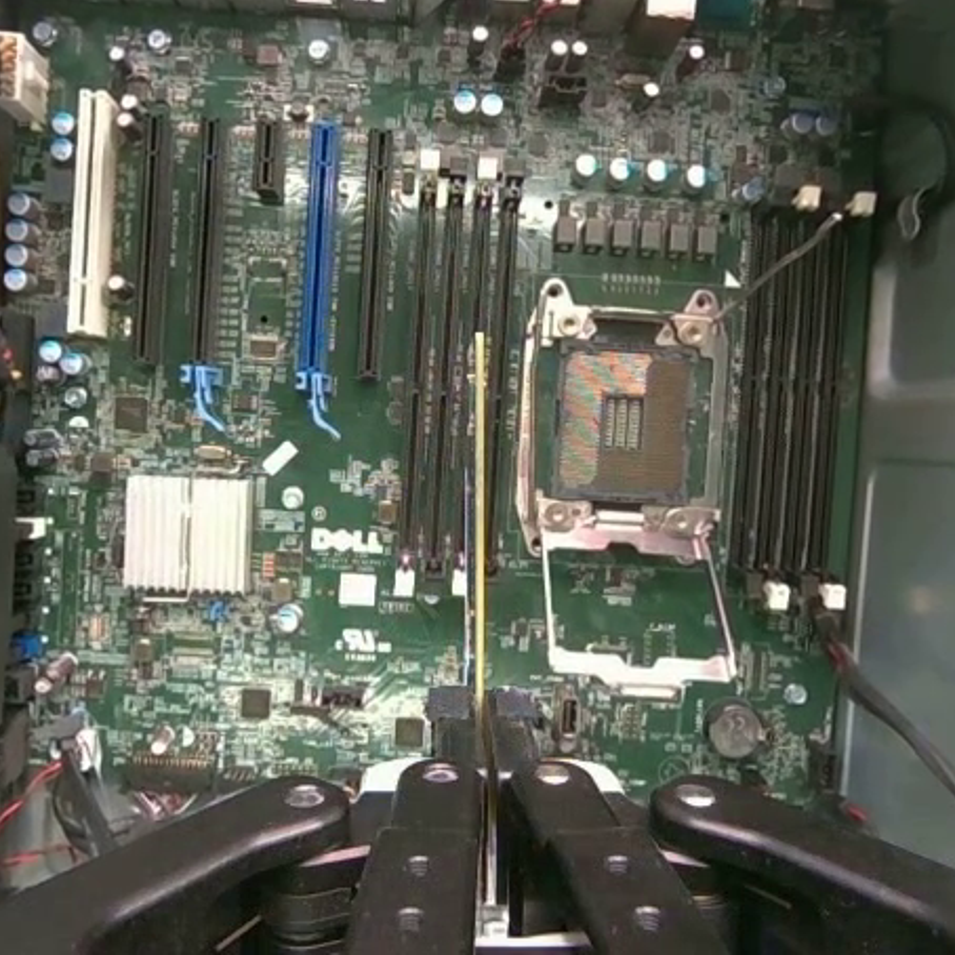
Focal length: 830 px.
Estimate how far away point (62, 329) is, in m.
0.302
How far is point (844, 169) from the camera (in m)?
0.311
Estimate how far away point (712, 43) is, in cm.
30.9
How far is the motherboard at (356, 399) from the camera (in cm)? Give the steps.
Real span ≈ 30.8 cm
Opposite edges: (37, 396), (858, 404)
Span in pixels = √((858 - 37)² + (404 - 396)²) = 821 px
Distance = focal length × real span / span in pixels = 830 × 30.8 / 821 = 31.1 cm
